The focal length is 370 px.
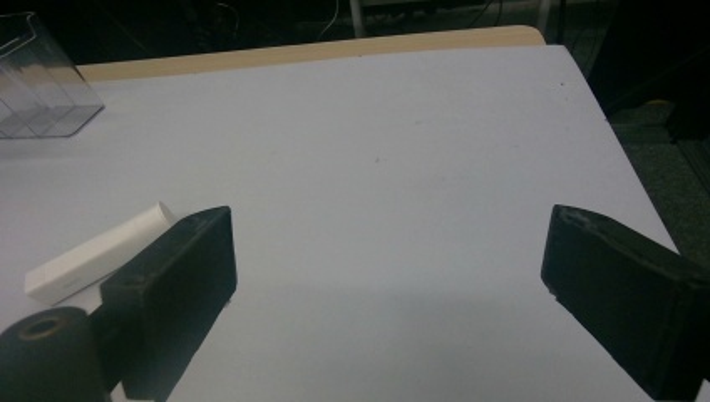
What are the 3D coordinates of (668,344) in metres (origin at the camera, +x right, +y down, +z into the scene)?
(0.054, 0.024, 0.062)

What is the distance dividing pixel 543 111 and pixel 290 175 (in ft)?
0.669

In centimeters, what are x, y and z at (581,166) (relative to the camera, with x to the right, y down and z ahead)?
(15.2, -2.3, 24.2)

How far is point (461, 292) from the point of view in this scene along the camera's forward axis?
0.195 m

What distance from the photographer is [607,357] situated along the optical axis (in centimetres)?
16.3

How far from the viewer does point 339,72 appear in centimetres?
37.2

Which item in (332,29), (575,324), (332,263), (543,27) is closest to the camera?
(575,324)

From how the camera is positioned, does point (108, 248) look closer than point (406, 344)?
No

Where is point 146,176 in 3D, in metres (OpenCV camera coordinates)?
(-0.175, -0.020, 0.305)

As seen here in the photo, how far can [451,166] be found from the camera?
0.259m

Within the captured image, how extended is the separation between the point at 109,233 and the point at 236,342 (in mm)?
115

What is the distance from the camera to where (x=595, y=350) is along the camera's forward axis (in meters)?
0.166

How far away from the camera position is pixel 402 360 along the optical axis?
0.576 ft

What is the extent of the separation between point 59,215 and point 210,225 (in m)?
0.293

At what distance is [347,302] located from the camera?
201 mm

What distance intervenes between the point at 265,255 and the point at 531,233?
0.162 metres

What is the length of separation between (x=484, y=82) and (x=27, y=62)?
428mm

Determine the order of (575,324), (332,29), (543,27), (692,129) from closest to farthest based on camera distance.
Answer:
1. (575,324)
2. (692,129)
3. (543,27)
4. (332,29)

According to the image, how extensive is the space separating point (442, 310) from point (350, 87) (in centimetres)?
23.5

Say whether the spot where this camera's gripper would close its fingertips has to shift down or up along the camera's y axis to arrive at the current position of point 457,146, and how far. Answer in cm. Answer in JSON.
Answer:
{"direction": "up", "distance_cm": 4.7}

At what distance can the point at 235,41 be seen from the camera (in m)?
1.791

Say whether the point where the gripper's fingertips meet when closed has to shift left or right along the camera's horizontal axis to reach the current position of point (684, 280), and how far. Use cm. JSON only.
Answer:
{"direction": "right", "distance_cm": 4.5}

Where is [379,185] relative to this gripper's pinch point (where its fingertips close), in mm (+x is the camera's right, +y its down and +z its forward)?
(9, -17, 145)

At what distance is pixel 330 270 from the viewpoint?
8.52 inches

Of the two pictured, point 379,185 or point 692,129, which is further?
point 692,129

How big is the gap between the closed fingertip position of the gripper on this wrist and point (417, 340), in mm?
96

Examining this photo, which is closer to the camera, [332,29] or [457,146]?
[457,146]
